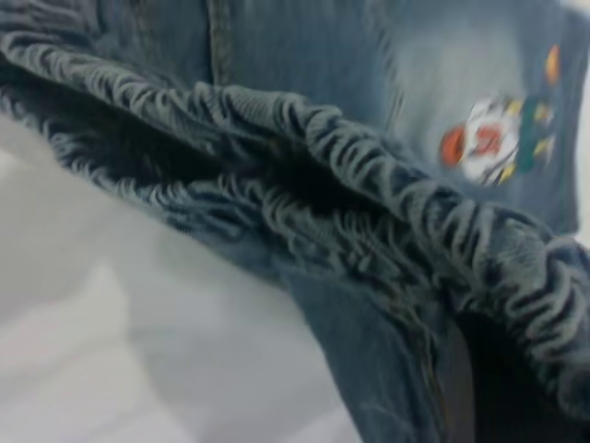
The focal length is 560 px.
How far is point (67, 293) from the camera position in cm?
24.4

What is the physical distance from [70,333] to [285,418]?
0.140 meters

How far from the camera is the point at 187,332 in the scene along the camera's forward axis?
28.0 centimetres

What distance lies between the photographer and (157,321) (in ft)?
0.885

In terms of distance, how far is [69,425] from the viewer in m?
0.256

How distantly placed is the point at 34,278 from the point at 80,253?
0.020m

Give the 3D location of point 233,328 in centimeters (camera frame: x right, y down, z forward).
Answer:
(-3.5, 5.3, 29.7)

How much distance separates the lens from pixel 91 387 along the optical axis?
0.258 metres

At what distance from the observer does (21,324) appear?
0.236m

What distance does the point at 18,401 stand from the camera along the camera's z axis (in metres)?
0.241

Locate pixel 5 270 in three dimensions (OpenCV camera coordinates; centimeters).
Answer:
(-11.9, 1.7, 22.9)

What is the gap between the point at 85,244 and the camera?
0.245 meters

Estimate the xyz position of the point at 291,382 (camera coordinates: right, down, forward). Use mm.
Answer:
(-6, 90, 330)

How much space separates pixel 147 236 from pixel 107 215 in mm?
21

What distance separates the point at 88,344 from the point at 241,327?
3.10 inches

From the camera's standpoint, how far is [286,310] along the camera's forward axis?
0.318 metres

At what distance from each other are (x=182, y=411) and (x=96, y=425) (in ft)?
0.137

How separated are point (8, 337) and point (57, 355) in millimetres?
22
